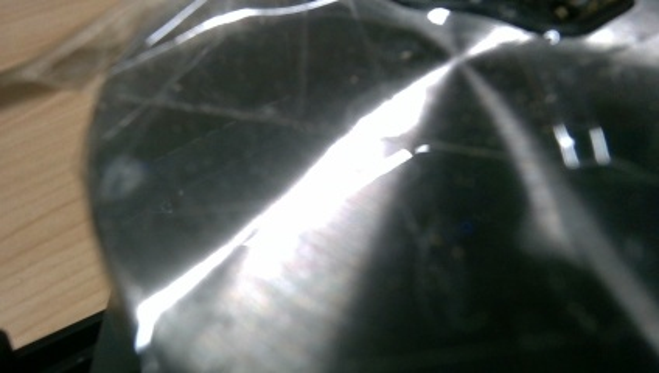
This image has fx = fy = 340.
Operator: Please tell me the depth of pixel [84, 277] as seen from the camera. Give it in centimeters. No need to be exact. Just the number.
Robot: 16
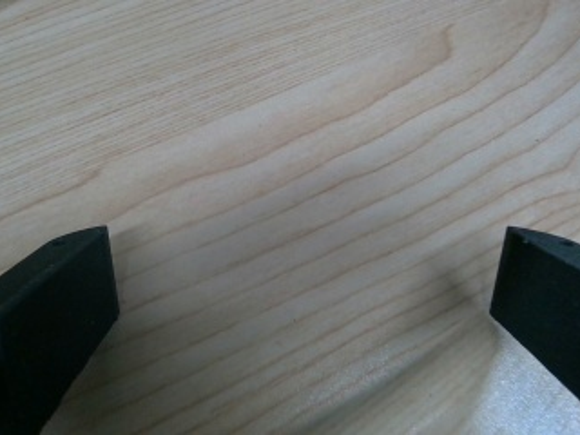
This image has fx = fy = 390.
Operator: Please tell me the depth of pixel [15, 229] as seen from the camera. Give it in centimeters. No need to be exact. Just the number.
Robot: 12
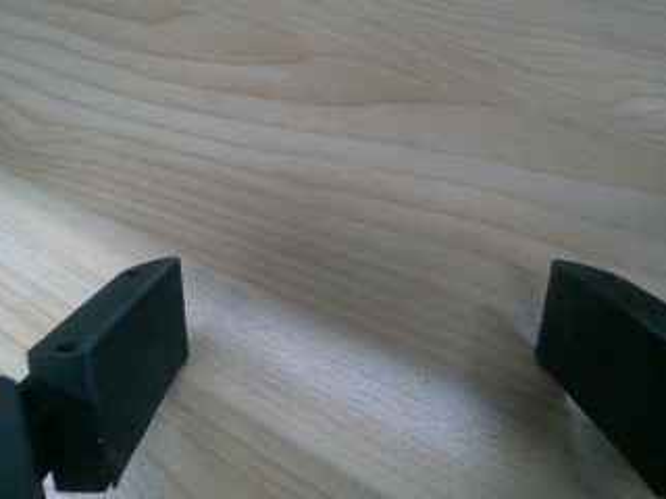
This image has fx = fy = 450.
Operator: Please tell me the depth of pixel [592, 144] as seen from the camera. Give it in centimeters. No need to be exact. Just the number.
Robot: 14
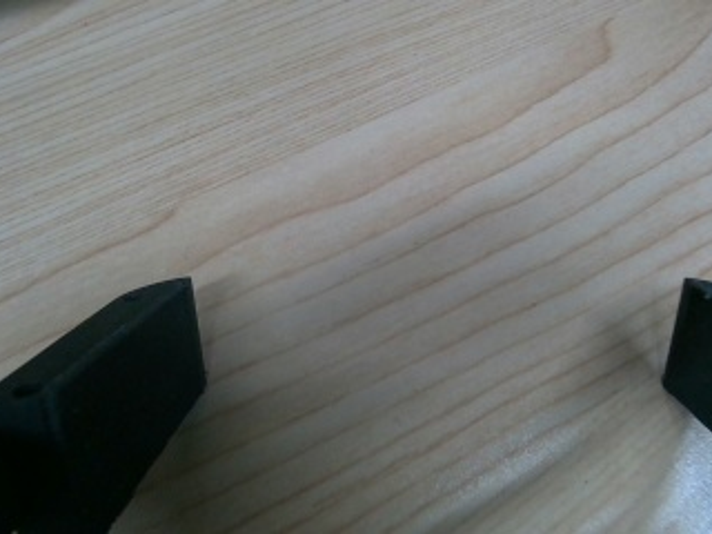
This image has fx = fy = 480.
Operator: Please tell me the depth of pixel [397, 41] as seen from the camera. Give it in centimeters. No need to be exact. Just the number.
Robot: 17
